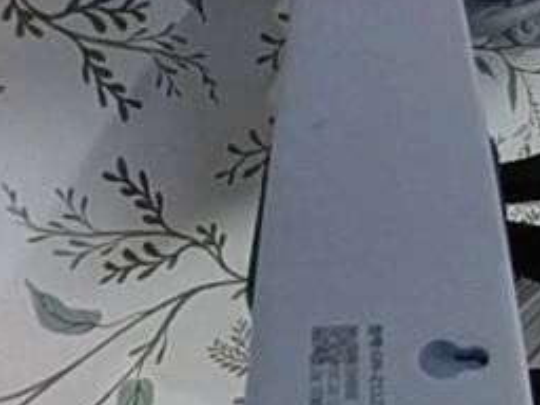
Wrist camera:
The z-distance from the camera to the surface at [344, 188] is 12.4cm.
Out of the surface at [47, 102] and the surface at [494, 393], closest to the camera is the surface at [494, 393].
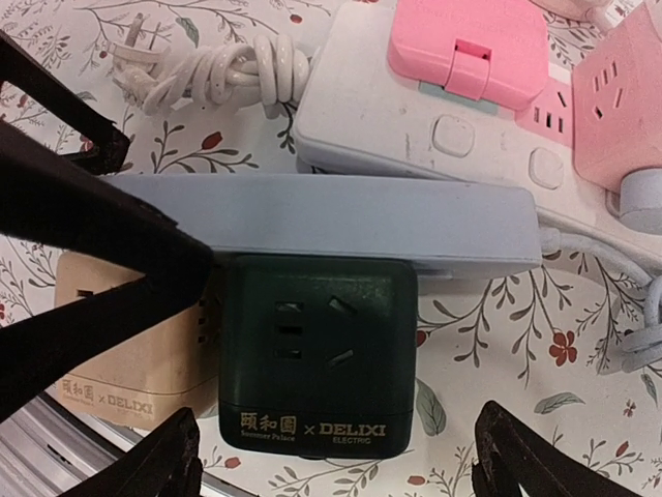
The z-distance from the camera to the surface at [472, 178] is 12.3cm.
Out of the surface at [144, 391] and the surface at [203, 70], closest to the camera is the surface at [144, 391].
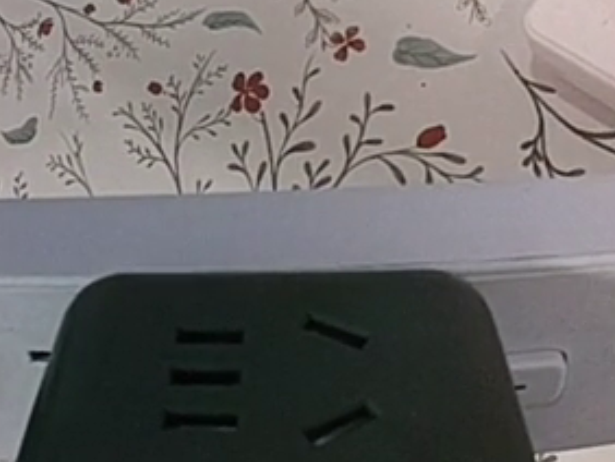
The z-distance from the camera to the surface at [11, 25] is 38.4cm.
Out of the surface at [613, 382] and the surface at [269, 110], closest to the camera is the surface at [613, 382].
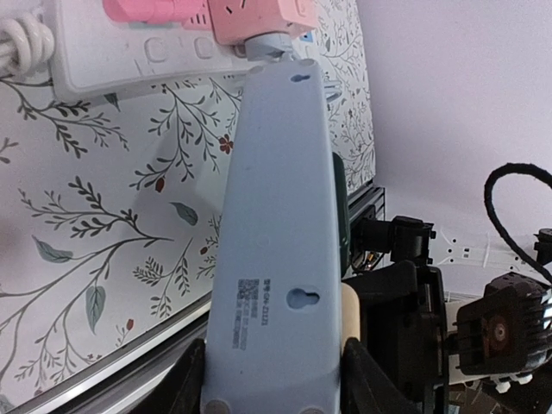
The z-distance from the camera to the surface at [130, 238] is 18.4cm.
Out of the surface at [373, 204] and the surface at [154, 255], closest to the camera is the surface at [154, 255].
